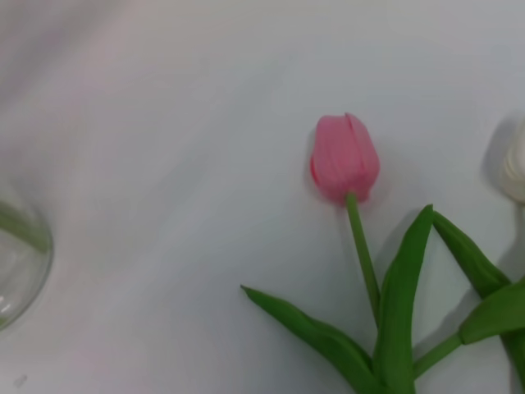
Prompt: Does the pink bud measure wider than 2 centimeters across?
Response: Yes

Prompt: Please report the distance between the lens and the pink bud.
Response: Close to 24.0 centimeters.

